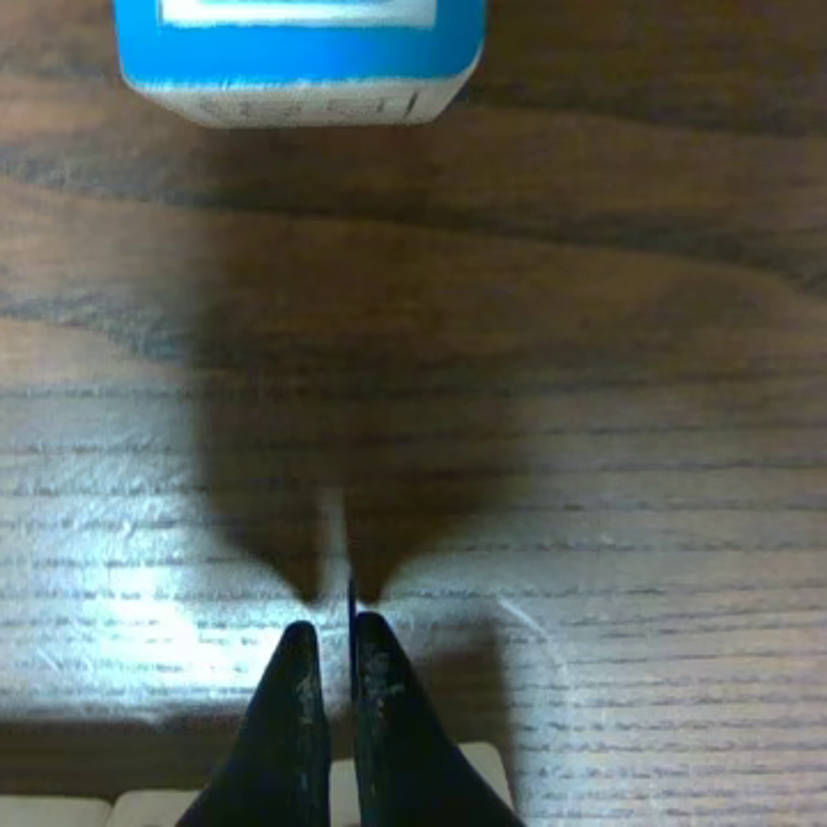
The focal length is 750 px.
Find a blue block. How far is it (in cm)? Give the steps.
Location: (295, 58)
Edge pixels: (120, 64), (476, 64)
Size in pixels = 476 - 120 = 356 px
Physical size ~ 2.9 cm
Depth = focal length * physical size / size in pixels = 750 * 2.9 / 356 = 6.1 cm
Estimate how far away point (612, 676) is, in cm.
10.7
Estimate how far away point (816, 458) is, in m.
0.097
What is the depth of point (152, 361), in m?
0.099
